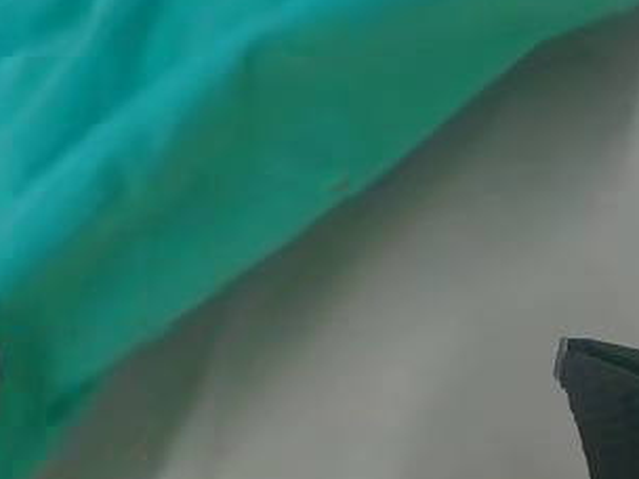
Next, the distance between the point at (421, 343) and the point at (600, 246). (Unit: centimeters)
The 3D distance between the point at (421, 343) and the point at (600, 246) comes to 4.2 cm.
Tell me how far into the scene the point at (320, 368) sits, measured from the camera. (Unit: centimeters)
The depth of the point at (320, 368) is 17.7 cm.
please estimate depth for the point at (314, 440)
(Unit: centimeters)
The camera sees the point at (314, 440) at a depth of 16.8 cm.
Tell me by how much the point at (600, 246) is farther from the camera than the point at (585, 360). (Unit: centimeters)
The camera's distance to the point at (600, 246) is greater than its distance to the point at (585, 360) by 7.7 cm.
distance from camera to the point at (421, 343)? (Unit: centimeters)
The estimated depth of the point at (421, 343) from the camera is 17.5 cm.
